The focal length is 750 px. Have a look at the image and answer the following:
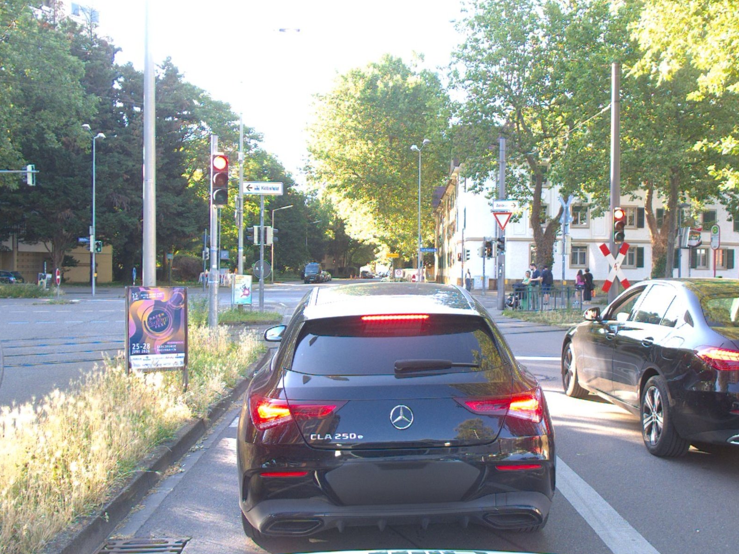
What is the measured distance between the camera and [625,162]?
3303cm

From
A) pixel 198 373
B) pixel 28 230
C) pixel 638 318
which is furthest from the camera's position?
pixel 28 230

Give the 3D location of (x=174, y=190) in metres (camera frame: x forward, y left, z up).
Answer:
(61.33, 15.81, 6.71)

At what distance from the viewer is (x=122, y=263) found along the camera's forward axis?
247 feet

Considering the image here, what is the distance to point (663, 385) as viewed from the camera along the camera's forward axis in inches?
242

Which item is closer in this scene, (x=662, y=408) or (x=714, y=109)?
(x=662, y=408)

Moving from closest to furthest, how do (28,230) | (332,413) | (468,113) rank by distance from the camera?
(332,413), (468,113), (28,230)

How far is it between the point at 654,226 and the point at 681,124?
14.7 metres

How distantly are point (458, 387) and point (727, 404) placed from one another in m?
2.79

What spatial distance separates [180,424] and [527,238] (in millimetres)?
53204

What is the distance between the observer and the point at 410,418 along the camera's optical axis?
352 cm

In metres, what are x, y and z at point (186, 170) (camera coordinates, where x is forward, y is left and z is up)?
(61.21, 14.78, 8.21)

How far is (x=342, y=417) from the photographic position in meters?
3.53

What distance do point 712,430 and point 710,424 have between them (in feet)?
0.19

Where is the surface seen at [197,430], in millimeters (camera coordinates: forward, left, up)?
(7016, 1597, -1361)

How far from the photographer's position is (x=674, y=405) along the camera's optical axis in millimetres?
5938

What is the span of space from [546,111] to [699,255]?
86.8 feet

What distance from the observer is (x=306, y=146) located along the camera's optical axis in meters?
70.7

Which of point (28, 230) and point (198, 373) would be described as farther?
point (28, 230)

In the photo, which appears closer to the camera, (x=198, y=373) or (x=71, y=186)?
(x=198, y=373)

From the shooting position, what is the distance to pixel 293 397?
3776 millimetres

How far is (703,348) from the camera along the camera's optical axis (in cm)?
560

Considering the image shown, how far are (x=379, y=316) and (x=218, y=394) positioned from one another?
16.3 ft
